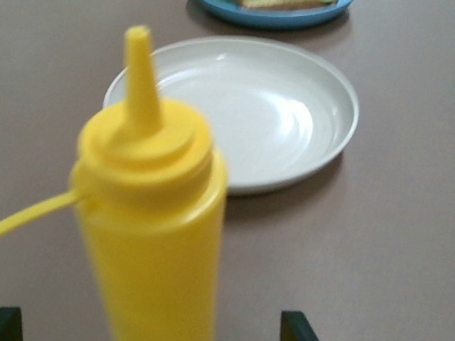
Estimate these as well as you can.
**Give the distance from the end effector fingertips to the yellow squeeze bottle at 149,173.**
About 7.5 cm

